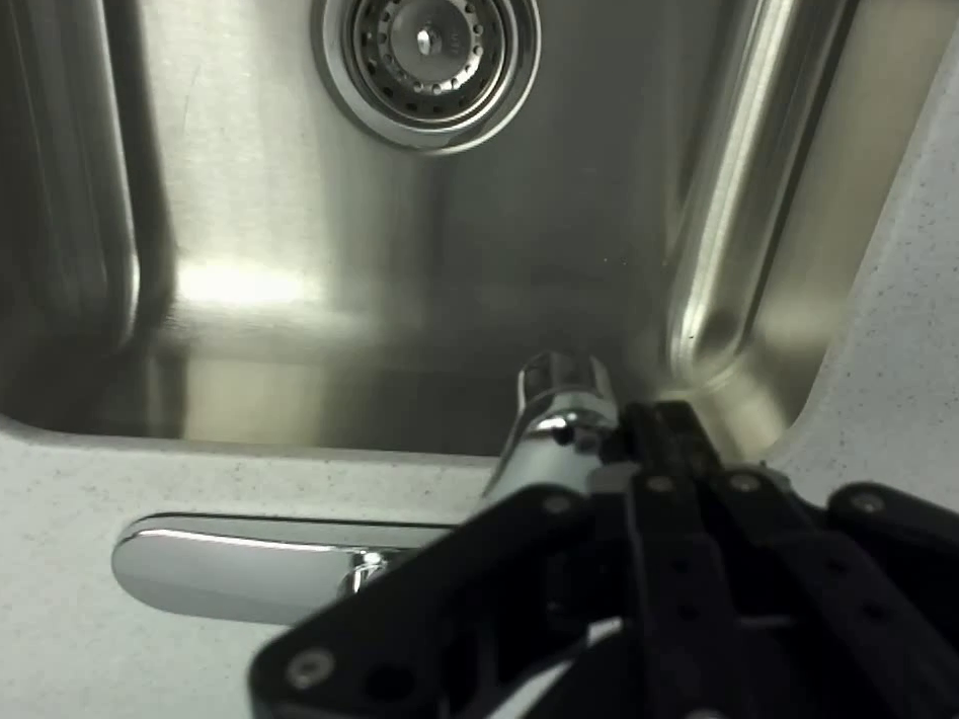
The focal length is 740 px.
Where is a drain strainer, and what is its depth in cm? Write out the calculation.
Location: (430, 49)
Opposite edges: (329, 70), (535, 70)
Size in pixels = 535 - 329 = 206 px
Physical size ≈ 11.7 cm
Distance = focal length × physical size / size in pixels = 740 × 11.7 / 206 = 42.0 cm
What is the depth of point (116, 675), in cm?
39.6
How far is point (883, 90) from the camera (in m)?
0.32
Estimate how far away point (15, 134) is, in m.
0.37
